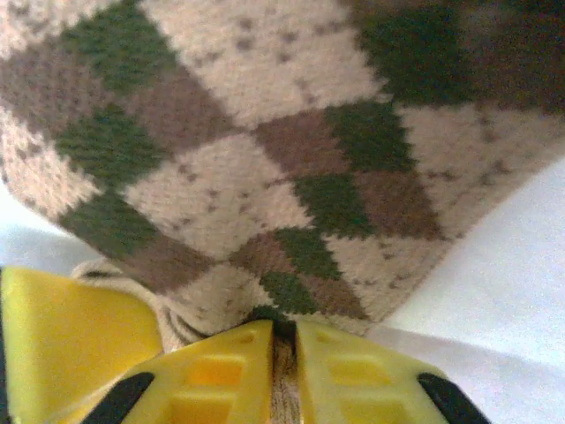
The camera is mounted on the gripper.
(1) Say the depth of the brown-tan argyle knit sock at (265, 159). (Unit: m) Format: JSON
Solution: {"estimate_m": 0.062}
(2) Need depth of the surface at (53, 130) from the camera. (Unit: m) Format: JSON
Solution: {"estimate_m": 0.061}
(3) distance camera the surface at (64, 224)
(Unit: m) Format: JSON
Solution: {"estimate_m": 0.073}
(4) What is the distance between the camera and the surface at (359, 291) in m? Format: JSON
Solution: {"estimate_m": 0.078}
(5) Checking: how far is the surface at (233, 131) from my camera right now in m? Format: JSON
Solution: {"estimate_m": 0.059}
